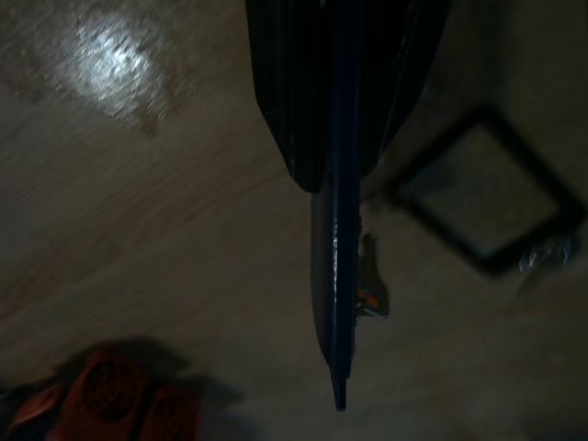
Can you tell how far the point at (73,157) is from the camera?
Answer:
0.208 m.
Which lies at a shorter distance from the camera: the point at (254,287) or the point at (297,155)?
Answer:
The point at (297,155).
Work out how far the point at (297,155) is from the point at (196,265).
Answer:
0.196 m.
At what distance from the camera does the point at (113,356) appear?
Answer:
0.344 m.
